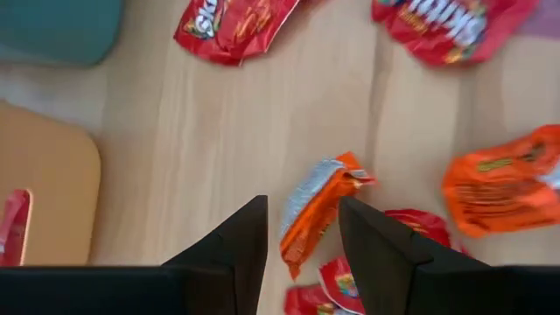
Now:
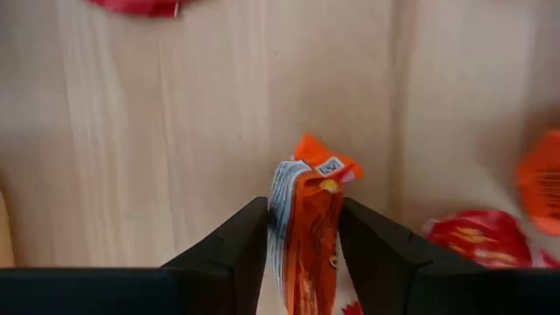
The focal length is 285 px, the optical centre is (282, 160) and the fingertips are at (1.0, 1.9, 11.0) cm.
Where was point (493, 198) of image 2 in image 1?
[428, 203]
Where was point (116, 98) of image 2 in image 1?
[191, 112]
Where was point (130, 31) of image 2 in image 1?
[209, 73]
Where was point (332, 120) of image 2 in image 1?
[328, 143]
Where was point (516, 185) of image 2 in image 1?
[444, 196]
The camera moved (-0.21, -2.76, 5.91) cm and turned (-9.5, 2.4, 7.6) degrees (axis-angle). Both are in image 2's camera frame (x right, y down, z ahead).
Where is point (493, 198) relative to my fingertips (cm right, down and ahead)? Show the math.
Same point in image 1: (428, 203)
Lens distortion: small
Corrected for the turn = (428, 203) rotated by (9.5, -2.4, -7.6) degrees = (414, 137)
Disparity in x = 414 - 493 = -79 px
Pixels from centre = 414 - 282 = 132 px
Depth = (focal length * move right - pixels from centre * move ahead) / disparity = (285 * (-0.21) - 132 * 5.91) / (-79) = (-59.85 - 780.12) / (-79) = -839.97 / (-79) = 10.6 cm
Right of the camera: about 8.0 cm
Down from the camera: about 1.4 cm
Offset = (right, down, depth) - fingertips = (8.0, 1.4, 10.6) - (1.0, 1.9, 11.0) = (7.0, -0.5, -0.4) cm
Between the fingers? no
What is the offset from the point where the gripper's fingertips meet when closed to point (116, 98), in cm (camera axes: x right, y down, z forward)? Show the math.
Same point in image 1: (191, 112)
Lens distortion: small
Corrected for the turn = (191, 112) rotated by (9.5, -2.4, -7.6) degrees = (165, 75)
Disparity in x = 165 - 116 = 49 px
Pixels from centre = 165 - 282 = -117 px
Depth = (focal length * move right - pixels from centre * move ahead) / disparity = (285 * (-0.21) - (-117) * 5.91) / 49 = (-59.85 - (-691.47)) / 49 = 631.62 / 49 = 12.9 cm
Right of the camera = (x - centre x) * depth / focal length = (116 - 282) * 12.9 / 285 = -7.5 cm
Down from the camera = (y - centre y) * depth / focal length = (98 - 160) * 12.9 / 285 = -2.8 cm
Offset = (right, down, depth) - fingertips = (-7.5, -2.8, 12.9) - (1.0, 1.9, 11.0) = (-8.5, -4.7, 1.9) cm
Between the fingers? no
